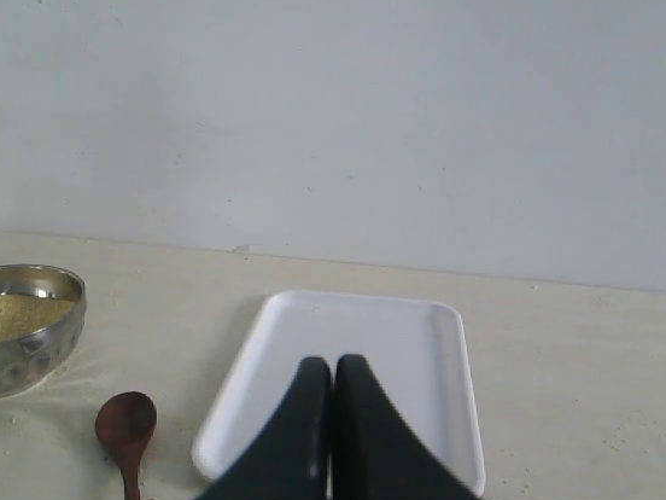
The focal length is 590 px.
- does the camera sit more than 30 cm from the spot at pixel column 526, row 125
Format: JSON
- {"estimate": true}
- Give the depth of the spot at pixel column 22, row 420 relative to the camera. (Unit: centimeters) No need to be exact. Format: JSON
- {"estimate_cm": 44}
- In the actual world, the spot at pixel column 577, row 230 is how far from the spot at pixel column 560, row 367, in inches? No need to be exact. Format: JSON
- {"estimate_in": 7}
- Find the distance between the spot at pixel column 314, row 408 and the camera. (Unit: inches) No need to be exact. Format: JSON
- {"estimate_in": 4}
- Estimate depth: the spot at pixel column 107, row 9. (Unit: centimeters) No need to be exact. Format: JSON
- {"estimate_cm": 62}
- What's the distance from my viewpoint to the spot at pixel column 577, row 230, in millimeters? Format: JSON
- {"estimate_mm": 643}
